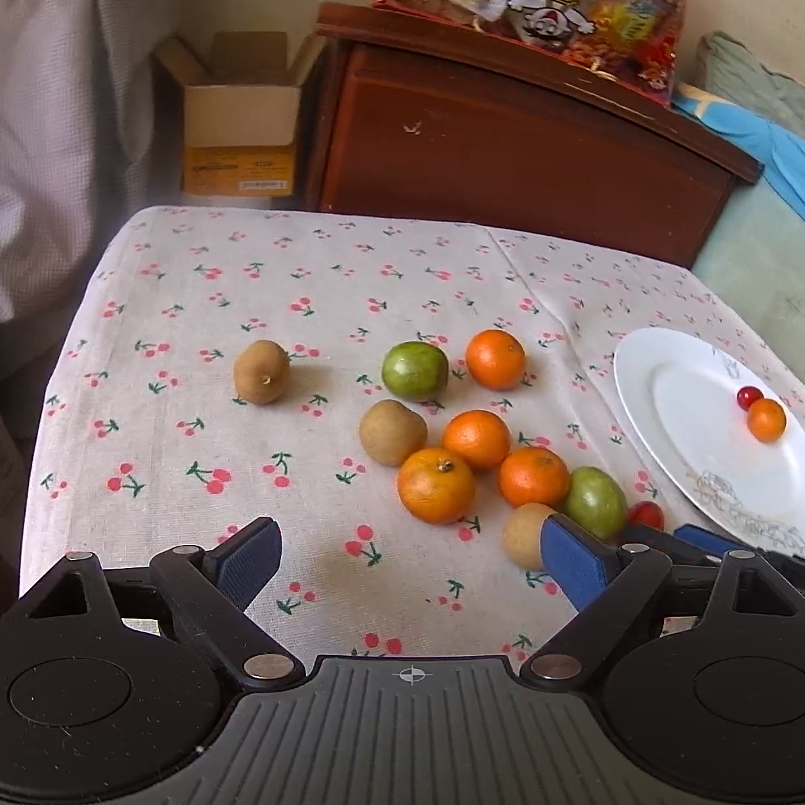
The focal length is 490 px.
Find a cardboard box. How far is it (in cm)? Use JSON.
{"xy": [243, 98], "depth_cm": 41.2}
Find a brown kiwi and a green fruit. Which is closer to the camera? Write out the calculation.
Brown kiwi: pixel (261, 368), depth: about 20.6 cm
Green fruit: pixel (414, 370), depth: about 22.9 cm
Comparison: 20.6 < 22.9
Answer: brown kiwi
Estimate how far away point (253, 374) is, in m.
0.205
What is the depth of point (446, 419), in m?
0.243
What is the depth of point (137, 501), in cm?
16.6
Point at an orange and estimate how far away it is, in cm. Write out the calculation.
Position in the image: (436, 480)
Endpoints: (408, 458), (464, 513)
Apparent span = sqrt((464 - 408)^2 + (513 - 458)^2) = 78 px
Actual span: about 3.1 cm
Depth = focal length * actual span / apparent span = 490 * 3.1 / 78 = 19.5 cm
